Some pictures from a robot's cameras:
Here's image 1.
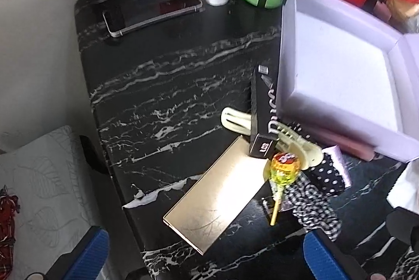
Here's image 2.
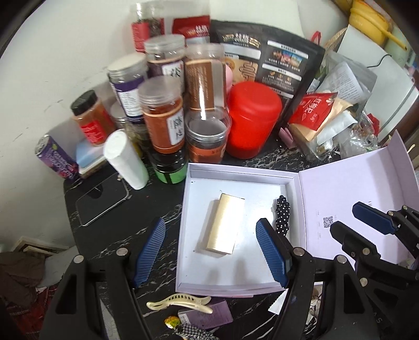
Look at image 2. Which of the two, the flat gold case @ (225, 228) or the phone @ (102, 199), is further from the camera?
the phone
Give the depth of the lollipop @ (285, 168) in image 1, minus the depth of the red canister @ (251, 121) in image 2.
-73 mm
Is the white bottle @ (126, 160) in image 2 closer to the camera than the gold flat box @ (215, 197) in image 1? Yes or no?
no
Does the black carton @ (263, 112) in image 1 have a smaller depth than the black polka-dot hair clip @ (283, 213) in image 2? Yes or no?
yes
